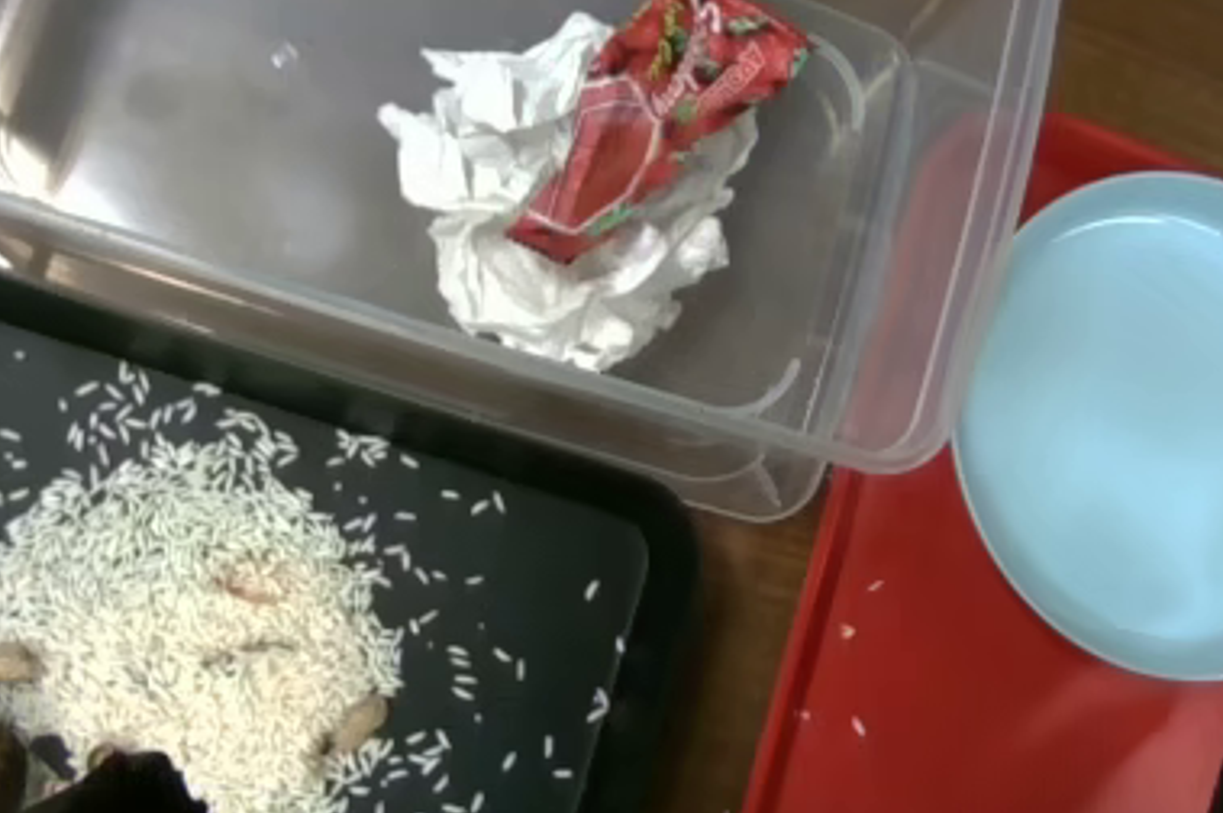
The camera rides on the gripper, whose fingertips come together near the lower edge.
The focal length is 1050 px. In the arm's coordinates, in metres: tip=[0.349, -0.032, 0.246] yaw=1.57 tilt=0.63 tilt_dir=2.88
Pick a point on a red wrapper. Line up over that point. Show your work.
Red wrapper: pixel (708, 53)
Going straight down, the gripper lands at: (553, 654)
Error right in the image ~ 0.045 m
Error up in the image ~ 0.200 m
Image right, in the arm's axes = (cos(yaw), sin(yaw)) = (cos(1.57), sin(1.57)) = (0.001, 1.000)
Image up, in the arm's axes = (-sin(yaw), cos(yaw)) = (-1.000, 0.001)
Move = error right * image right + error up * image up = 0.045 * (0.001, 1.000) + 0.200 * (-1.000, 0.001) = (-0.200, 0.045) m
Target = tip + move = (0.349, -0.032) + (-0.200, 0.045) = (0.149, 0.013) m
Distance to move = sqrt((-0.200)**2 + 0.045**2) = 0.205 m
Already lined up (within 0.02 m)? 0.205 >= 0.02, so no
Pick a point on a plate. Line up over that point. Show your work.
Plate: pixel (1179, 437)
Going straight down, the gripper lands at: (553, 654)
Error right in the image ~ 0.231 m
Error up in the image ~ 0.079 m
Image right, in the arm's axes = (cos(yaw), sin(yaw)) = (cos(1.57), sin(1.57)) = (0.001, 1.000)
Image up, in the arm's axes = (-sin(yaw), cos(yaw)) = (-1.000, 0.001)
Move = error right * image right + error up * image up = 0.231 * (0.001, 1.000) + 0.079 * (-1.000, 0.001) = (-0.079, 0.231) m
Target = tip + move = (0.349, -0.032) + (-0.079, 0.231) = (0.270, 0.199) m
Distance to move = sqrt((-0.079)**2 + 0.231**2) = 0.244 m
Already lined up (within 0.02 m)? 0.244 >= 0.02, so no
